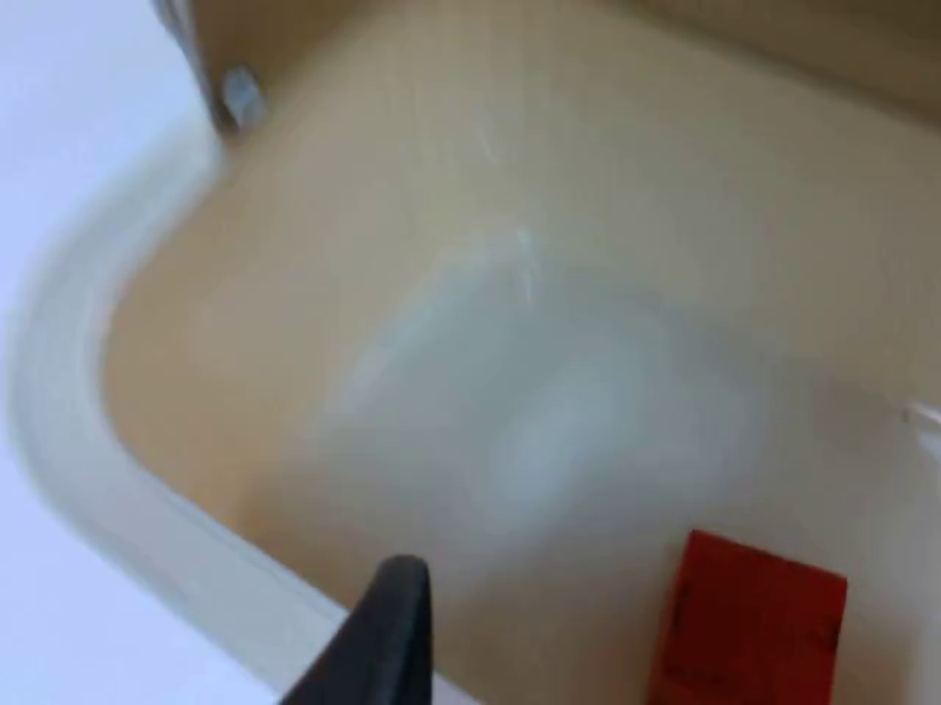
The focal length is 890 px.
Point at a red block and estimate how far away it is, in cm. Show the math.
Location: (750, 638)
Opposite edges: (666, 616), (837, 644)
Apparent span = √((837 - 666)² + (644 - 616)²) = 173 px
Physical span ≈ 5.6 cm
Distance = focal length × physical span / apparent span = 890 × 5.6 / 173 = 28.8 cm
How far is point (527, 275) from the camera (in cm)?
41.6
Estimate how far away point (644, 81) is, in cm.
32.7
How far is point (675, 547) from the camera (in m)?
0.34
